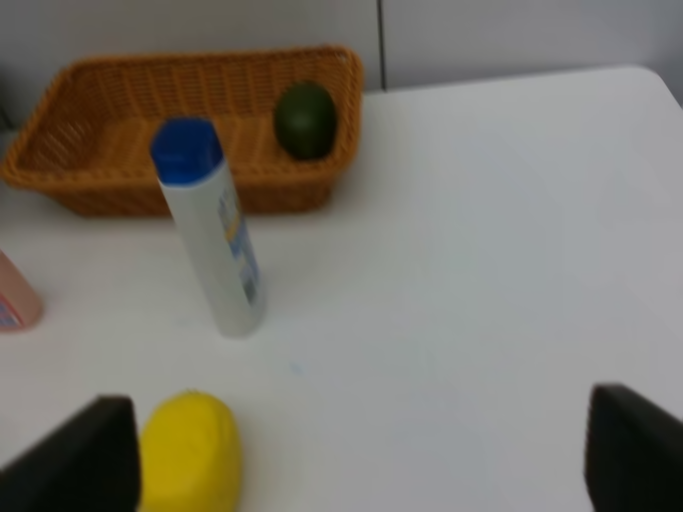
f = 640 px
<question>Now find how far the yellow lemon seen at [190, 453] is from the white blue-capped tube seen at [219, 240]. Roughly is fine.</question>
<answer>5 in</answer>
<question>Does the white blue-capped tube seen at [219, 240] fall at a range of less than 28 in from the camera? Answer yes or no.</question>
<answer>yes</answer>
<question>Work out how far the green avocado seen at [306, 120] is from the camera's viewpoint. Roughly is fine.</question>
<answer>22 in</answer>
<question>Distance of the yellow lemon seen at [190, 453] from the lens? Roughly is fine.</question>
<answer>14 in</answer>
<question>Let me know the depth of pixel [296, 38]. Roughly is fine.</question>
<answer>26 in</answer>
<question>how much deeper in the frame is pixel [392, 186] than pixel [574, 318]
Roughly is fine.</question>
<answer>5 in</answer>
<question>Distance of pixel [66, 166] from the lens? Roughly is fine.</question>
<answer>24 in</answer>
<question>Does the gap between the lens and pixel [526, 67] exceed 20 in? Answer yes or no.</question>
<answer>yes</answer>
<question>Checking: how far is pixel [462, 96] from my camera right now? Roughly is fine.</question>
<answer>26 in</answer>
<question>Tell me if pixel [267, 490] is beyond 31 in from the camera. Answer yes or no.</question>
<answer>no</answer>
